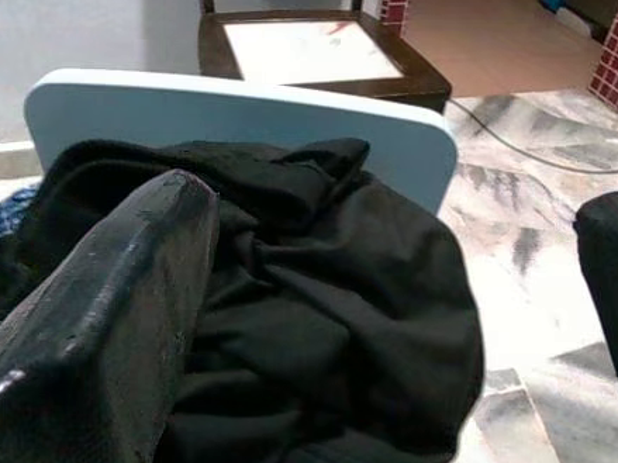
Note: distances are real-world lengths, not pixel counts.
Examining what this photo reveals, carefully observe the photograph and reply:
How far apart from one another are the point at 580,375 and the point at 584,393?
1.54 inches

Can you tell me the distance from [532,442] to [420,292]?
29.19 inches

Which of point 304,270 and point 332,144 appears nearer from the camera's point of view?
point 304,270

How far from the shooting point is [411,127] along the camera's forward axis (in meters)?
0.479

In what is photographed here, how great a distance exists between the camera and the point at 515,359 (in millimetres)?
1066

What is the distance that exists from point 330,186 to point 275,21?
0.846 metres

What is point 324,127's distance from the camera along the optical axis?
485 mm

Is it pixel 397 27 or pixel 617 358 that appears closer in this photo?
pixel 617 358

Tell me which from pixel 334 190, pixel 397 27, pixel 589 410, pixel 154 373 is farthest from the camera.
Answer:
pixel 397 27

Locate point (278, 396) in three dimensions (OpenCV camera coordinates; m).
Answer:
(-0.015, 0.081, 0.288)

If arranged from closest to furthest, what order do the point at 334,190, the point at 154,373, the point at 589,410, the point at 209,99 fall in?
the point at 154,373, the point at 334,190, the point at 209,99, the point at 589,410

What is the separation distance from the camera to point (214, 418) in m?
0.278

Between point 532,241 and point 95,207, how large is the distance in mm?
1162

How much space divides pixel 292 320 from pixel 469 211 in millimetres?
1139

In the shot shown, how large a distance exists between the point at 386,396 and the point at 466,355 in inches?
2.92

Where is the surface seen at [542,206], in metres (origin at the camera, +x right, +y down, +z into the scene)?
(0.590, -0.062, 1.397)

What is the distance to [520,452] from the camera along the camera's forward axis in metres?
0.938

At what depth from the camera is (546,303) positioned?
3.823ft

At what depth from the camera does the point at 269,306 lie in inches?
12.11

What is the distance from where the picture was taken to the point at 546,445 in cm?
94.7

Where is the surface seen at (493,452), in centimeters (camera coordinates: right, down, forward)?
(30.3, 36.2, 93.6)

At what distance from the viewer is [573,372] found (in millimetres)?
1051
